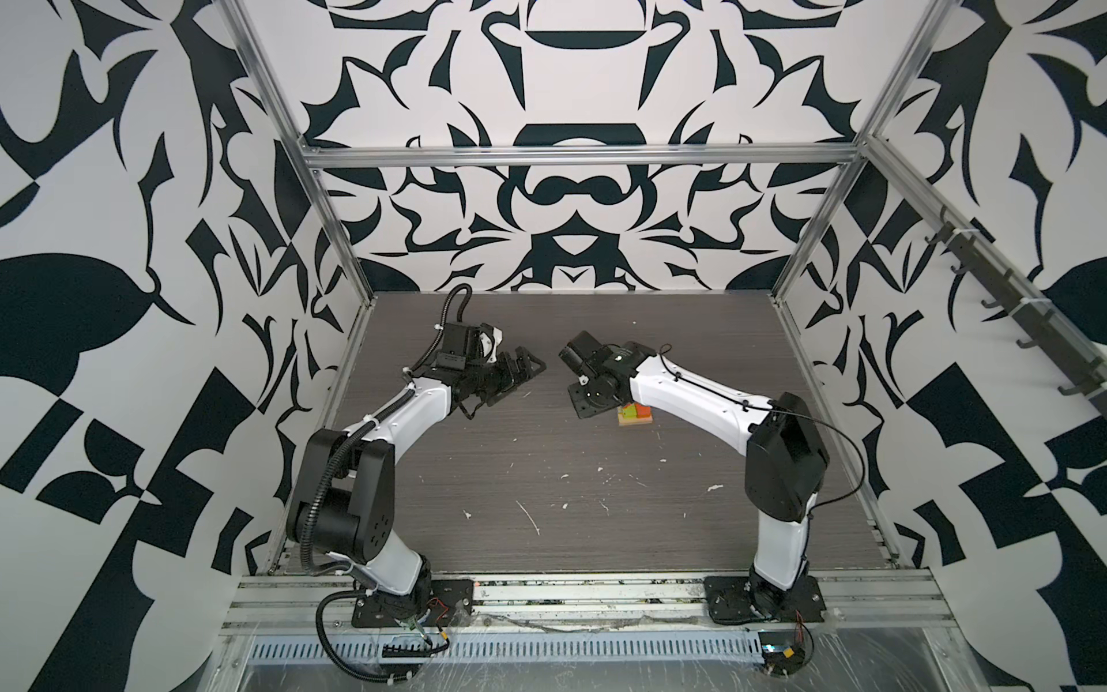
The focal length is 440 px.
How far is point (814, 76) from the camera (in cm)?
85.1
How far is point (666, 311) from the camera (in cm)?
124.3
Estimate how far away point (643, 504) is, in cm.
86.9
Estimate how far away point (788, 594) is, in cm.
63.4
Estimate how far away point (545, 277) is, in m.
1.248
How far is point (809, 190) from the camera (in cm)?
103.9
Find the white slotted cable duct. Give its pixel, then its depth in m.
(726, 646), 0.715 m
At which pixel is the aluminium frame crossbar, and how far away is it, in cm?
(432, 152), 96.6 cm
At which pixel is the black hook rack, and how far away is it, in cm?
(1048, 336), 55.6 cm
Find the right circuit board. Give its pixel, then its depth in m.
(781, 654), 0.713 m
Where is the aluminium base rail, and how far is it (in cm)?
(259, 604), 76.5 cm
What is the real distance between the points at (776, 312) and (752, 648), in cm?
83.5
